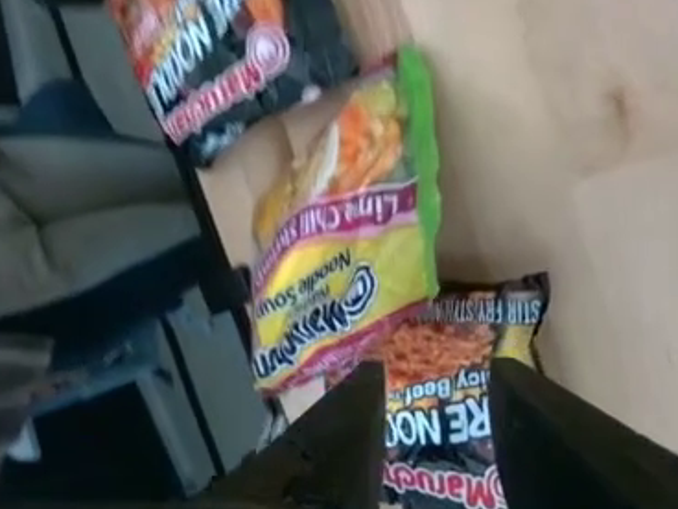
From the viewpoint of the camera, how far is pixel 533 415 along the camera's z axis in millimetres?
79

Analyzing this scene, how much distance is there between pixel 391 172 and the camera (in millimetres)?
228

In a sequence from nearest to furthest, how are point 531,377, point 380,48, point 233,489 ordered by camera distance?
point 233,489
point 531,377
point 380,48

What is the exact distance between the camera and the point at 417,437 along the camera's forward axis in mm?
257

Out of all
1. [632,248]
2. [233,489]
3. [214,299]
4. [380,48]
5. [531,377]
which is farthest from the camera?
[214,299]

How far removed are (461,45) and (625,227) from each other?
0.098 metres

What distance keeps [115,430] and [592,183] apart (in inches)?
68.04

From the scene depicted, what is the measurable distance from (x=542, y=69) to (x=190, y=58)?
183mm

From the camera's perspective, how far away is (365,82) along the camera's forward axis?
0.859 ft

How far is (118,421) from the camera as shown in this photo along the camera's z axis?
1.694 meters

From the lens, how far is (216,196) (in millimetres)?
384

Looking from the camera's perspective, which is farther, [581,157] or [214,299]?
[214,299]

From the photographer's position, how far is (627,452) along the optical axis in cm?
6.6

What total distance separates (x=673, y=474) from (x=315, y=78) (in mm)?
241

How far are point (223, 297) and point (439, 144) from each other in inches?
7.91

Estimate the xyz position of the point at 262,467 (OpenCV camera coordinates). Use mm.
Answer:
(-8, 23, 65)

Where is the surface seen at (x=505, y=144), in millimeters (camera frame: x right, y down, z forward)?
(68, -44, 237)

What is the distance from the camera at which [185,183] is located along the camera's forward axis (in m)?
0.397

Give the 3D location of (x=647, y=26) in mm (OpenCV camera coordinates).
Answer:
(102, -75, 191)

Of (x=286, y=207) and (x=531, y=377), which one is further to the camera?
(x=286, y=207)

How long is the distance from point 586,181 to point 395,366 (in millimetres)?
109

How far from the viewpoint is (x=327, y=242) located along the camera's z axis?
0.244m

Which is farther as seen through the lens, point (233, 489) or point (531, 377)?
point (531, 377)
